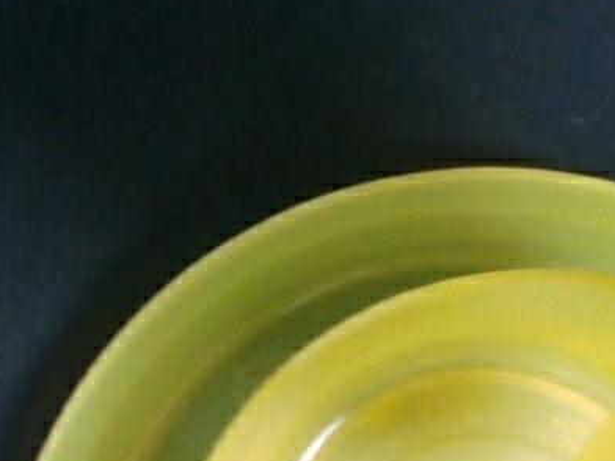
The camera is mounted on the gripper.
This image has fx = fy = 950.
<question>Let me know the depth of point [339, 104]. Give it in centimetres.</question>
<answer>Approx. 20.3 cm</answer>
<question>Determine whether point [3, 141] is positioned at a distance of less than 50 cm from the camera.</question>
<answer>Yes</answer>
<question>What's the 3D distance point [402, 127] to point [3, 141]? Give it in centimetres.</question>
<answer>Approx. 8.4 cm</answer>
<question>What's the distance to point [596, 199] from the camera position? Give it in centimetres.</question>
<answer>Approx. 18.5 cm</answer>
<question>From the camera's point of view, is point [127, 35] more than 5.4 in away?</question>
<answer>Yes</answer>
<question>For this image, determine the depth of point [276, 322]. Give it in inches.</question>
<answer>Approx. 7.7 in</answer>
